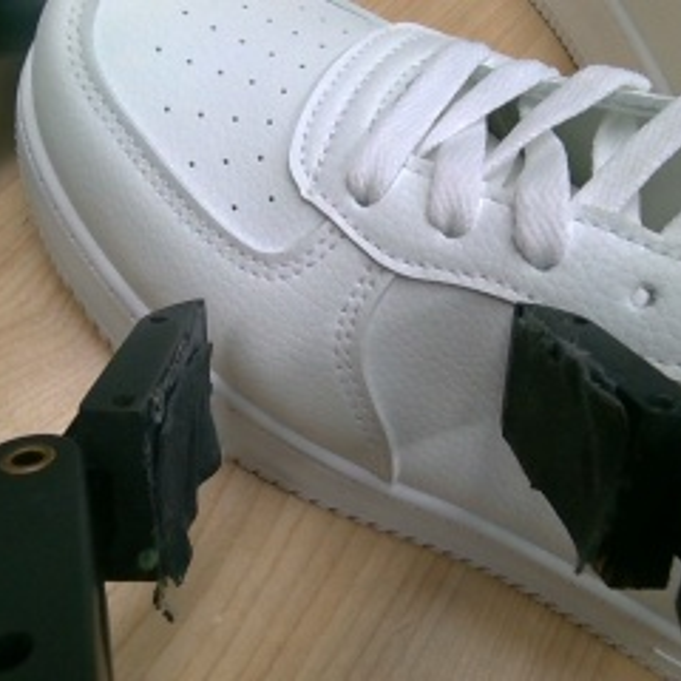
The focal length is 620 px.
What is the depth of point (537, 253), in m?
0.10
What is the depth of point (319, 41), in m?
0.13
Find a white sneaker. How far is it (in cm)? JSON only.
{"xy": [270, 174], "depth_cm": 11.9}
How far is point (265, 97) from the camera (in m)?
0.12
